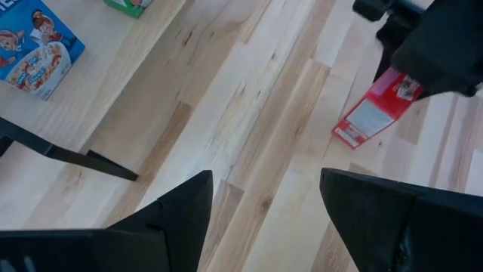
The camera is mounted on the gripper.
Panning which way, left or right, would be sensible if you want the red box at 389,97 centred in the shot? Right
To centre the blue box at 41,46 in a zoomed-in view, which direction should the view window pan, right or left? Left
